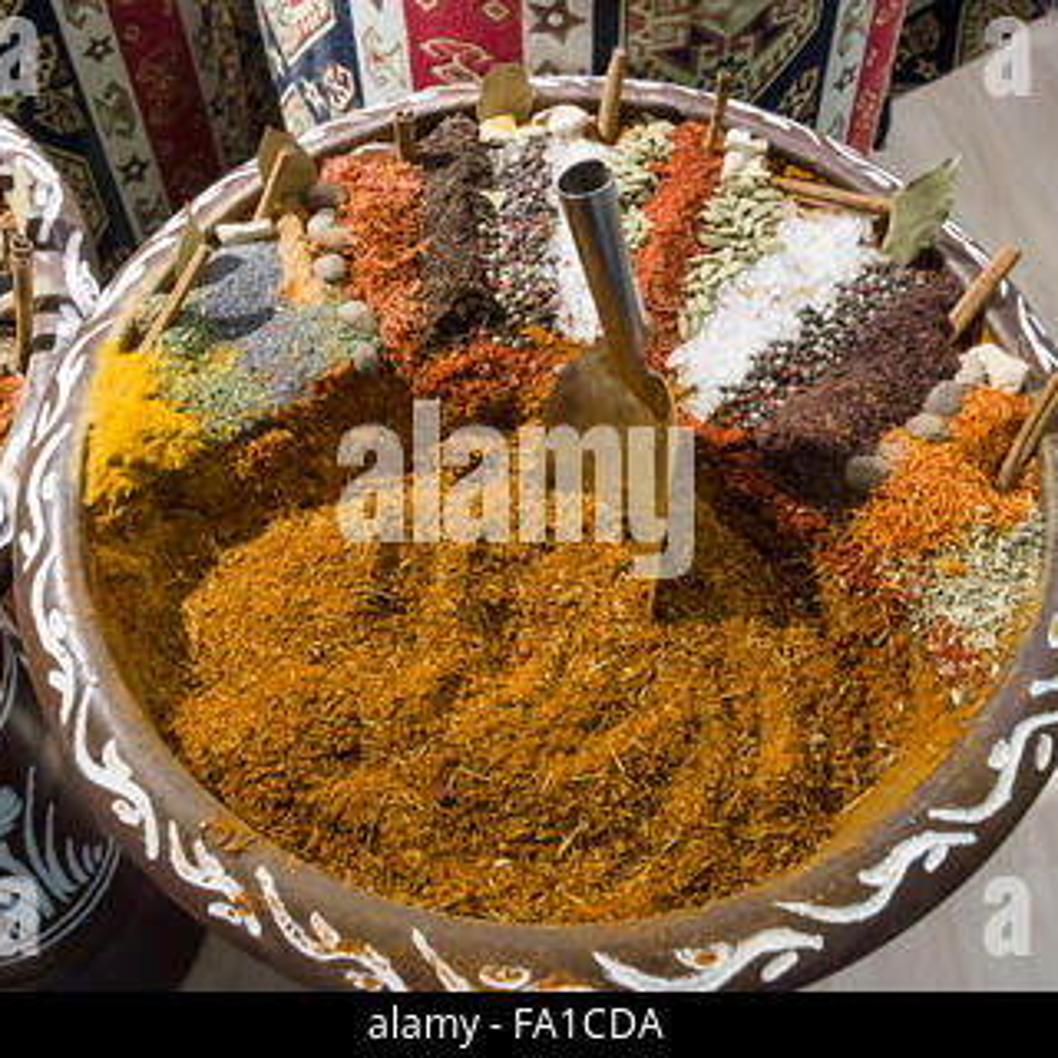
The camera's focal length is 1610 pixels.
### Calculate the distance from the mound of orange spice seen at column 520, row 695 to the large wooden spice bowl seen at column 643, row 950. In inches, please. Reply in plain English.
They're about 7.1 inches apart.

### longest dimension the mound of orange spice seen at column 520, row 695
In inches, please. Reply in plain English.
I'd say 19.0 inches.

### I'd like the distance from the camera to the large wooden spice bowl seen at column 643, row 950. In inches, please. Reply in plain English.
31.7 inches or so.

